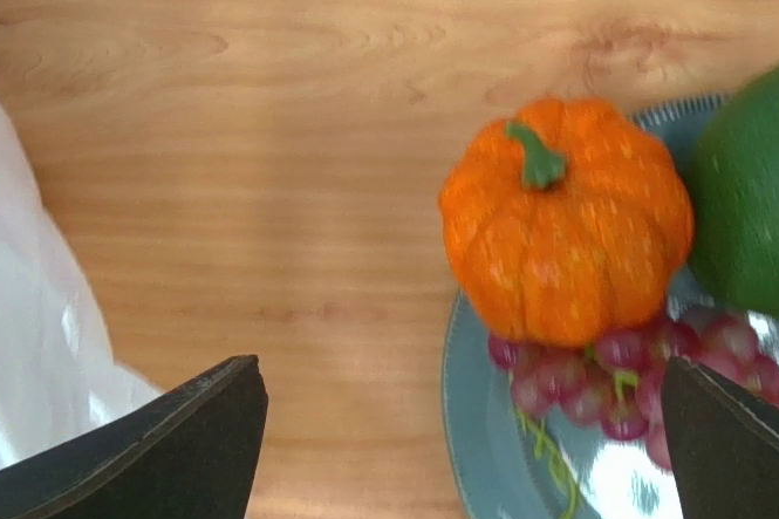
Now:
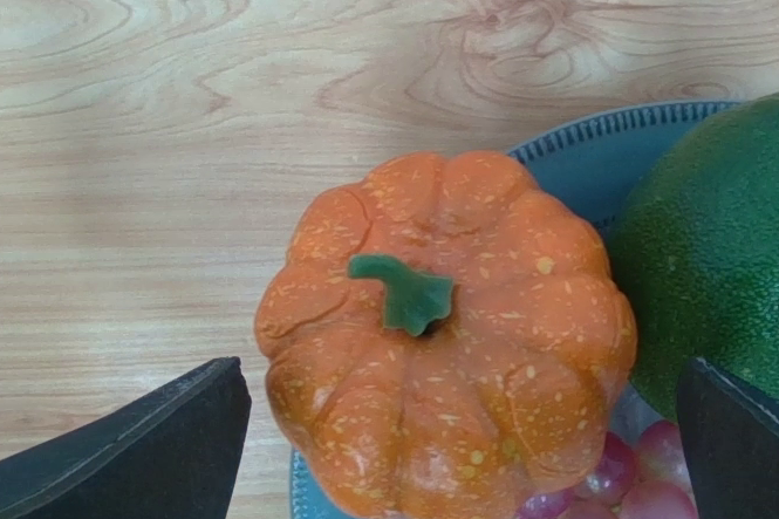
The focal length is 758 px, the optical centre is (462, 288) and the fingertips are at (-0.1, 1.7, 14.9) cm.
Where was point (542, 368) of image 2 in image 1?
[621, 209]
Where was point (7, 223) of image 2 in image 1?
[274, 173]
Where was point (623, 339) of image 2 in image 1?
[679, 206]
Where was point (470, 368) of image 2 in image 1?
[575, 207]
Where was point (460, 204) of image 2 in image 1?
[575, 121]
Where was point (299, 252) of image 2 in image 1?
[471, 150]
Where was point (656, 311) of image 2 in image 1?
[707, 201]
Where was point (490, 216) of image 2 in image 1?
[593, 127]
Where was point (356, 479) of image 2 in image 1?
[496, 275]
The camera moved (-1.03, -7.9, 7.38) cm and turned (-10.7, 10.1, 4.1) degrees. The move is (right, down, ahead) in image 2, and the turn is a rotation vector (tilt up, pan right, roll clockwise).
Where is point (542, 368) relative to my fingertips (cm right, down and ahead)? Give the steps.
Match in image 1: (621, 209)
Lens distortion: small
With the camera's turn undone = (621, 209) rotated by (10.7, -10.1, -4.1) degrees = (477, 58)
Disparity in y = 58 - 368 = -310 px
Pixels from centre = 58 - 288 = -230 px
Depth = (focal length * move down - pixels from centre * move ahead) / disparity = (758 * (-7.9) - (-230) * 7.38) / (-310) = (-5988.2 - (-1697.4)) / (-310) = -4290.8 / (-310) = 13.8 cm
Right of the camera = (x - centre x) * depth / focal length = (542 - 462) * 13.8 / 758 = 1.5 cm
Down from the camera = (y - centre y) * depth / focal length = (368 - 288) * 13.8 / 758 = 1.5 cm
From the fingertips = (right, down, depth) - fingertips = (1.5, 1.5, 13.8) - (-0.1, 1.7, 14.9) = (1.6, -0.2, -1.1) cm
Would the fingertips close on that exact spot? maybe
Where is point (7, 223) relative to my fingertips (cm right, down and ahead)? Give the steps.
Match in image 1: (274, 173)
Lens distortion: small
With the camera's turn undone = (274, 173) rotated by (10.7, -10.1, -4.1) degrees = (96, 30)
Disparity in y = 30 - 223 = -193 px
Pixels from centre = 30 - 288 = -258 px
Depth = (focal length * move down - pixels from centre * move ahead) / disparity = (758 * (-7.9) - (-258) * 7.38) / (-193) = (-5988.2 - (-1904.04)) / (-193) = -4084.16 / (-193) = 21.2 cm
Right of the camera ≈ -12.9 cm
Down from the camera ≈ -1.8 cm
From the fingertips = (right, down, depth) - fingertips = (-12.9, -1.8, 21.2) - (-0.1, 1.7, 14.9) = (-12.8, -3.5, 6.3) cm
Would the fingertips close on that exact spot? no
